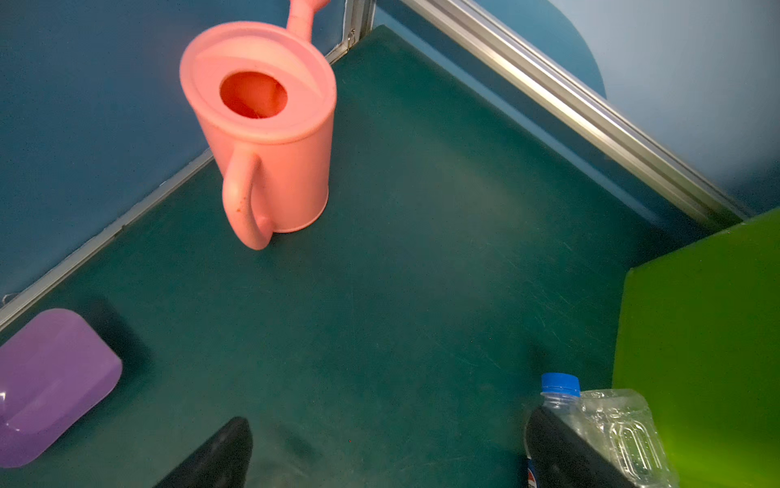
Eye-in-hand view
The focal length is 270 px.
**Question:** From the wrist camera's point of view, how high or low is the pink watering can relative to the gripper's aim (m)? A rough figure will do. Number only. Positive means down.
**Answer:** -0.08

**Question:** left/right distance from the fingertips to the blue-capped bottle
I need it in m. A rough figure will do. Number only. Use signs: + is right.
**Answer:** 0.16

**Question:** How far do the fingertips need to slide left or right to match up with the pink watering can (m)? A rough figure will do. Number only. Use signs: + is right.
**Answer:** -0.07

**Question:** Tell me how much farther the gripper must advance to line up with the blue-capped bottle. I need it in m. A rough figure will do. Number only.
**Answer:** 0.11

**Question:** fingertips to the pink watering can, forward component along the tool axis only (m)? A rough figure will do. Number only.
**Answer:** 0.12

